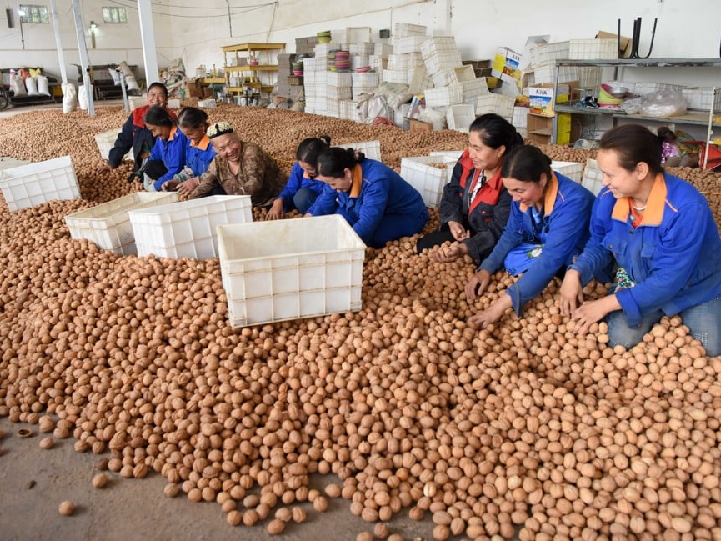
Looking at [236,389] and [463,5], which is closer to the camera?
[236,389]

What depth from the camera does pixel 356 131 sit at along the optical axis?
23.5 ft

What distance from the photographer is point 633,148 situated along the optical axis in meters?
1.66

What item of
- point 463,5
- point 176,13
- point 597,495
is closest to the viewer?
point 597,495

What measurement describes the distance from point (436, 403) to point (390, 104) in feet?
21.8

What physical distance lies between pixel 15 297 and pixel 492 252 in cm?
224

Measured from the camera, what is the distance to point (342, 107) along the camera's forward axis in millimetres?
8715

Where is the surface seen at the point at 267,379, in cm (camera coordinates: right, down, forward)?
(-32, 38, 191)

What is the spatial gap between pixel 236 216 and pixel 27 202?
194 cm

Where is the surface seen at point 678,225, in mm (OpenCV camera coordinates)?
(986, -139, 1690)

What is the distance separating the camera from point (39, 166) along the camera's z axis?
407 centimetres

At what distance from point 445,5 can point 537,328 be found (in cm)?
741

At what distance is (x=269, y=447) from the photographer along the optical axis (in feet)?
5.53

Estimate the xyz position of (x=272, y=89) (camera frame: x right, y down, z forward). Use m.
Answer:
(-1.97, -4.03, 12.27)

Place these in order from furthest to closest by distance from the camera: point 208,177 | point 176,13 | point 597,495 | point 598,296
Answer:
point 176,13
point 208,177
point 598,296
point 597,495

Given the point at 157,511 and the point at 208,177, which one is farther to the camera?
the point at 208,177

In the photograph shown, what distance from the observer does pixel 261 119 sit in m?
8.60

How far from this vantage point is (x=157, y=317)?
2230 mm

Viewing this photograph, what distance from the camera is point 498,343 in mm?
2062

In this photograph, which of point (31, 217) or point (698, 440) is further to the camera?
point (31, 217)

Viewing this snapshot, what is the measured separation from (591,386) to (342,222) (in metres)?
1.18

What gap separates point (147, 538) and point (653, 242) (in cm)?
176

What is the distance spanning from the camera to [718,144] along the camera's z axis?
4645mm
